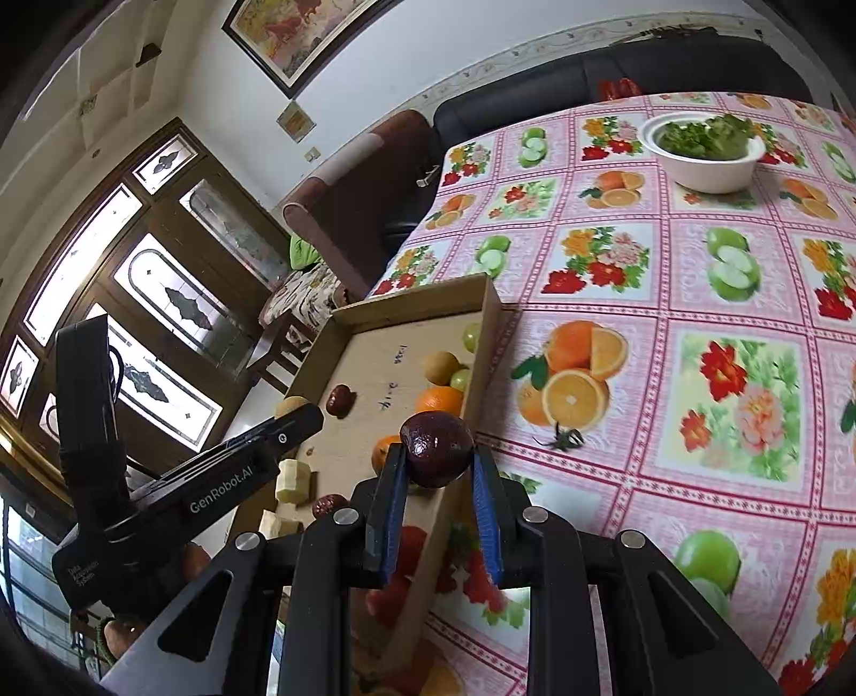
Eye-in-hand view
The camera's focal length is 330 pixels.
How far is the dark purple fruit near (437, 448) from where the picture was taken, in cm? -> 11.2 cm.
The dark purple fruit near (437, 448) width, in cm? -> 2.4 cm.
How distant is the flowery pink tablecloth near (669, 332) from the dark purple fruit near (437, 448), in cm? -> 17.8 cm.
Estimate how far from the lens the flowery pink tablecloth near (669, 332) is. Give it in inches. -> 7.1 in.
